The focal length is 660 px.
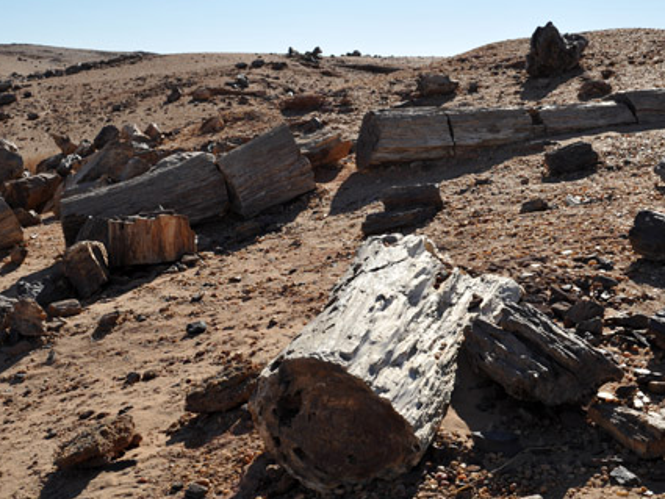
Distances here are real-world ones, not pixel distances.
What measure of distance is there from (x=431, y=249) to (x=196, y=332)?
2254 millimetres

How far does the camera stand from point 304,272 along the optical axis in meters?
6.75

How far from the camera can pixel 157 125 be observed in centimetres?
1531

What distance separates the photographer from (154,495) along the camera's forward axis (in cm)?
398

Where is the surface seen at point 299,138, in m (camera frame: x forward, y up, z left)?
(10.50, 1.75, 0.51)

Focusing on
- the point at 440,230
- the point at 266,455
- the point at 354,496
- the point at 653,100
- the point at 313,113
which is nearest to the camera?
the point at 354,496

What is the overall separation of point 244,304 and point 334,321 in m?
2.76

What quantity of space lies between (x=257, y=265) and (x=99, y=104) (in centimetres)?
1390

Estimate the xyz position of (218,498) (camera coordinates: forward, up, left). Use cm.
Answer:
(385, -145, 66)

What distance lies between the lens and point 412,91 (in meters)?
13.6

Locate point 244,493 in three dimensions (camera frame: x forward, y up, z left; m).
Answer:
(3.82, -1.41, 0.51)

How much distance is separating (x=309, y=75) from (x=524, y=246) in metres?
13.8

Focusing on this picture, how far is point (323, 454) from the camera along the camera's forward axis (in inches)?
137

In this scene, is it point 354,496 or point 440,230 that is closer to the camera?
point 354,496

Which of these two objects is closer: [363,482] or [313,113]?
[363,482]

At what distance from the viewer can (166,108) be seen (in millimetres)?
16618

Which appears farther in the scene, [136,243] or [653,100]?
[653,100]

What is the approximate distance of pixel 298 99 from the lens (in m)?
13.9

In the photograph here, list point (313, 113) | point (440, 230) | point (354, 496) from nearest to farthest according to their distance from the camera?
1. point (354, 496)
2. point (440, 230)
3. point (313, 113)

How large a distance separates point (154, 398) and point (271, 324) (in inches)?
45.2

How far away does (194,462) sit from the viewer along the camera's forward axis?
4.21 m

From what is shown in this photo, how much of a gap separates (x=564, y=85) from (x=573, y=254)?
24.4 ft

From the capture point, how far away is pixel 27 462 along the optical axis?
4.68 m
